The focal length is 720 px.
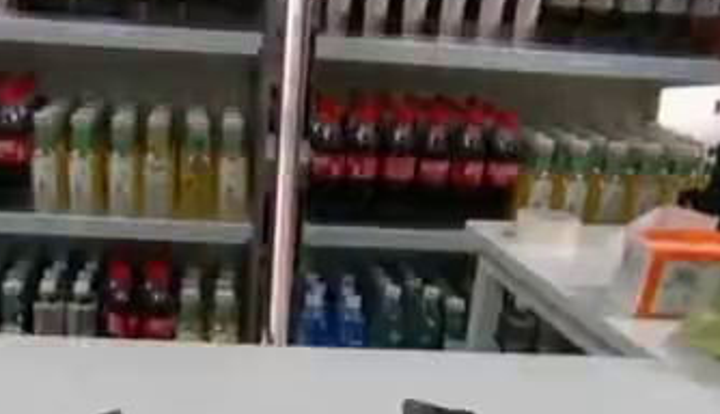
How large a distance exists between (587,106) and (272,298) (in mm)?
976

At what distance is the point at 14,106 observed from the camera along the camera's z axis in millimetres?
1292

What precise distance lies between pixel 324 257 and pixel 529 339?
18.58 inches

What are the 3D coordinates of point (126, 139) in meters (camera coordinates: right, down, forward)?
(-0.449, -0.131, 1.336)

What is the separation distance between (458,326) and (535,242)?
0.38m

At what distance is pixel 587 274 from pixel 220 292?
707 mm

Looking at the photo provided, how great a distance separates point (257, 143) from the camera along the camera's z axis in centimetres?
132.5

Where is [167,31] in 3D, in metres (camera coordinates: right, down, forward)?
(-0.351, -0.317, 1.285)

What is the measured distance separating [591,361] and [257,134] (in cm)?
77.7

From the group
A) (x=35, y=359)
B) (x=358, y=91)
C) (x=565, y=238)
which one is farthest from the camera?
(x=358, y=91)

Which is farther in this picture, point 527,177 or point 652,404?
point 527,177

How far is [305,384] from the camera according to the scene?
59.8 cm

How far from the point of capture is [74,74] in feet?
5.22

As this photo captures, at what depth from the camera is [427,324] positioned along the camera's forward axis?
150.6cm

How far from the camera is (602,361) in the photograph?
2.408ft

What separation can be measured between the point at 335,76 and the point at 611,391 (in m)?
1.13

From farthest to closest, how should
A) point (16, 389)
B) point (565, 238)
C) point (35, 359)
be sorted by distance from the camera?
point (565, 238) > point (35, 359) > point (16, 389)

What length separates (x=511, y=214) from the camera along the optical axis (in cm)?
152.5

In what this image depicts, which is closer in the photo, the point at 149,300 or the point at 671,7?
the point at 149,300

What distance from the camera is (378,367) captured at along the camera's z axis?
0.65 m

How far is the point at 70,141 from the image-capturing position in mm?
1346

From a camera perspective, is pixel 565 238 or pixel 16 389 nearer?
pixel 16 389

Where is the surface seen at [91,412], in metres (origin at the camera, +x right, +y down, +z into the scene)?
(-0.201, 0.154, 0.502)
